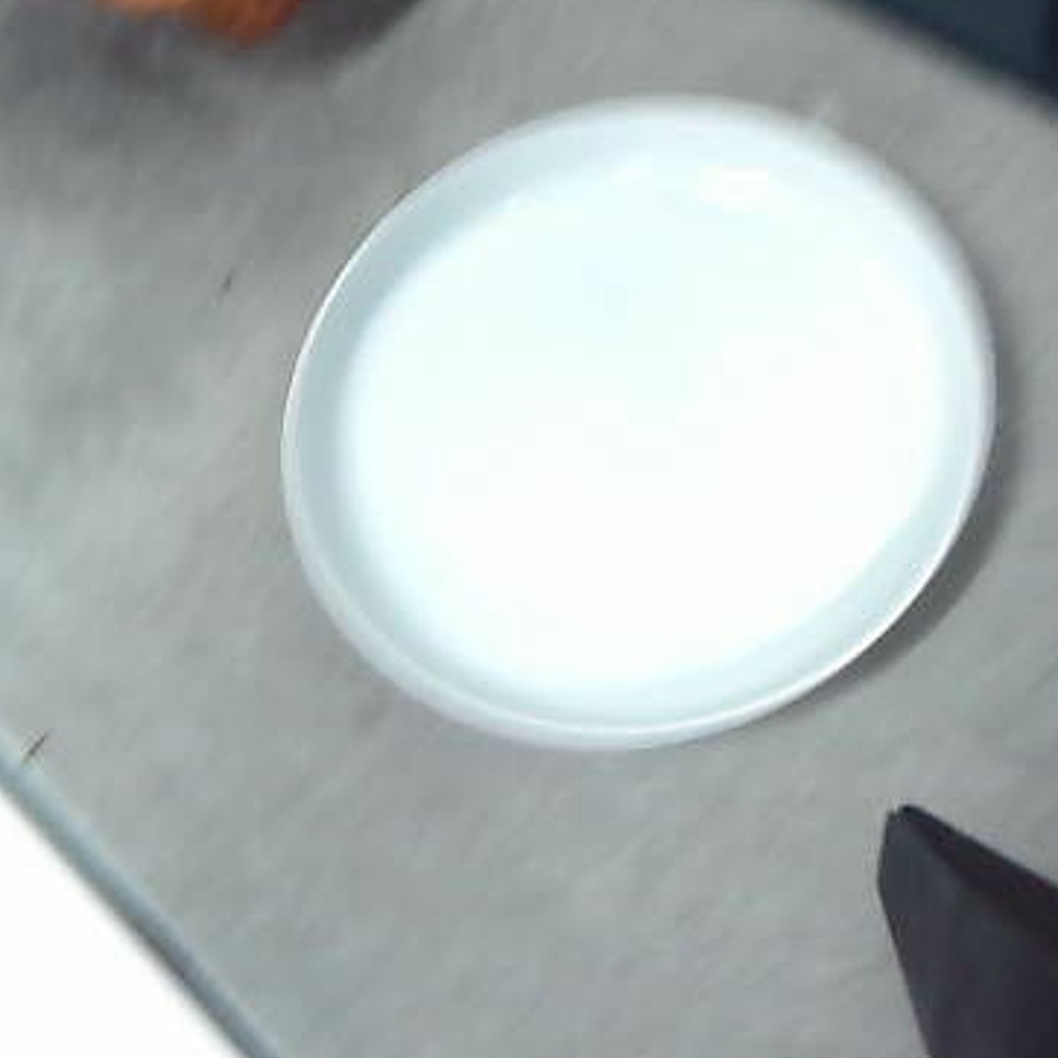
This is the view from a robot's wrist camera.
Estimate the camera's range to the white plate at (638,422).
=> Approximately 36.4 cm.
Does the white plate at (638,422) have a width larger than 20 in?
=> No.
